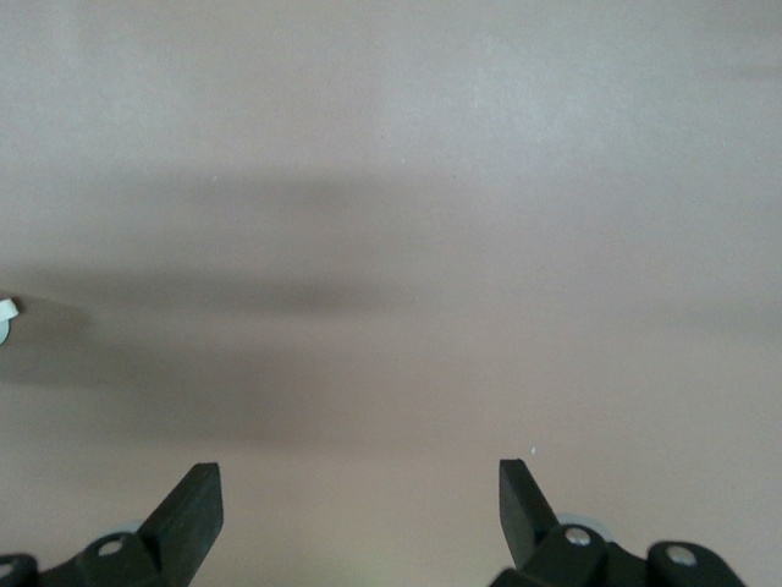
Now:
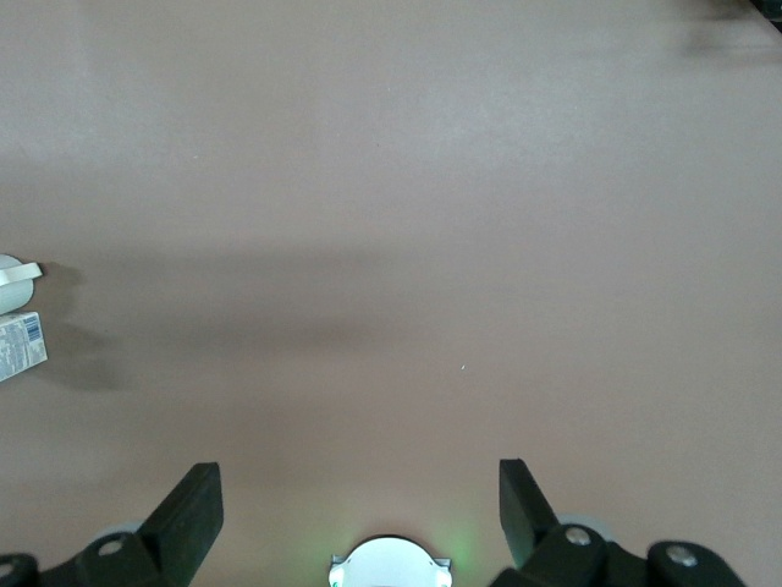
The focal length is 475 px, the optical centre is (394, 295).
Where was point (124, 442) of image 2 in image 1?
[118, 502]
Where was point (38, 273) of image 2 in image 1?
[14, 312]
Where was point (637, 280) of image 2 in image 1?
[764, 365]
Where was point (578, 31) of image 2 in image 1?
[742, 39]
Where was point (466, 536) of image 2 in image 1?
out of view
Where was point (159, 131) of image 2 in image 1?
[167, 143]
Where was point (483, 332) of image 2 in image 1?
[560, 412]
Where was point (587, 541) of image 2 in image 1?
on the gripper
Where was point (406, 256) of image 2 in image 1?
[474, 317]
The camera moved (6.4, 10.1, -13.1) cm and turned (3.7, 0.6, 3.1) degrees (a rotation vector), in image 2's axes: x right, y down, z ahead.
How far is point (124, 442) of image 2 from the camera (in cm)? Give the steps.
In image 1: (118, 502)
Lens distortion: small
Without the rotation = (118, 502) rotated by (-3.7, -0.6, -3.1) degrees = (115, 557)
Shift in y = 557 - 442 = 115 px
Pixels from centre = 557 - 295 = 262 px
Depth = (focal length × move down - pixels from centre × move ahead) / shift = (475 × 10.1 - 262 × (-13.1)) / 115 = (4797.5 - (-3432.2)) / 115 = 8229.7 / 115 = 71.6 cm
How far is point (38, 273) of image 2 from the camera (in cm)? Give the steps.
In image 1: (14, 312)
Lens distortion: small
Without the rotation = (14, 312) rotated by (-3.7, -0.6, -3.1) degrees = (6, 364)
Shift in y = 364 - 273 = 91 px
Pixels from centre = 364 - 295 = 69 px
Depth = (focal length × move down - pixels from centre × move ahead) / shift = (475 × 10.1 - 69 × (-13.1)) / 91 = (4797.5 - (-903.9)) / 91 = 5701.4 / 91 = 62.7 cm
